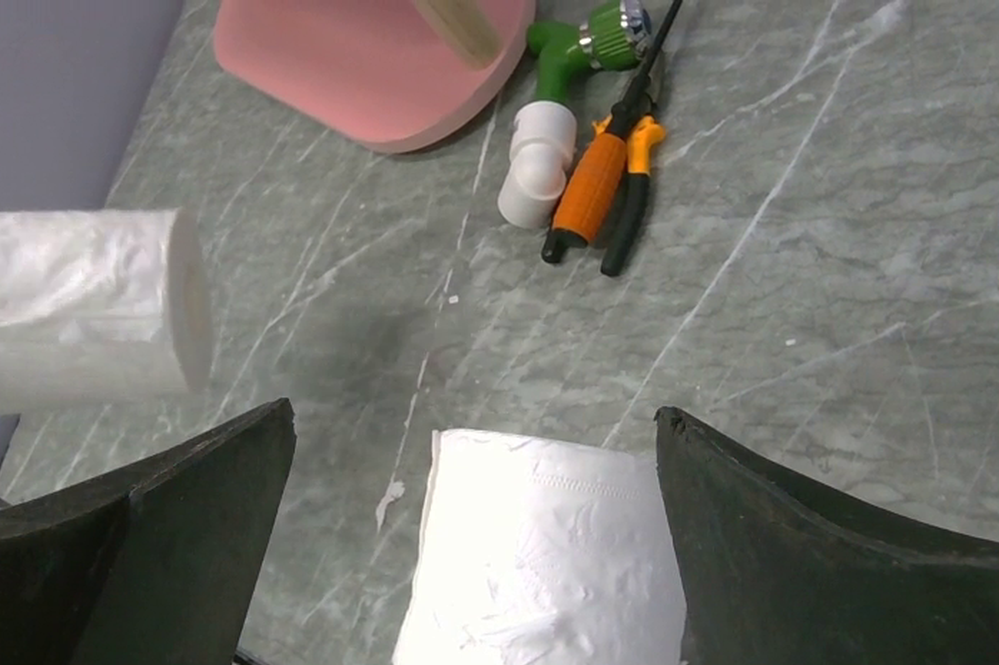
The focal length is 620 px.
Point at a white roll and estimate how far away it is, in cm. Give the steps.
Position in the image: (75, 286)
Opposite edges: (53, 212), (67, 405)
Apparent size = sqrt((67 - 53)**2 + (405 - 212)**2) = 194 px
Physical size ~ 9.3 cm
Distance = focal length * physical size / apparent size = 620 * 9.3 / 194 = 29.7 cm
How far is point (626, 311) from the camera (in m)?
0.344
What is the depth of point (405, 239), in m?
0.444
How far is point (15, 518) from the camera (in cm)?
8.0
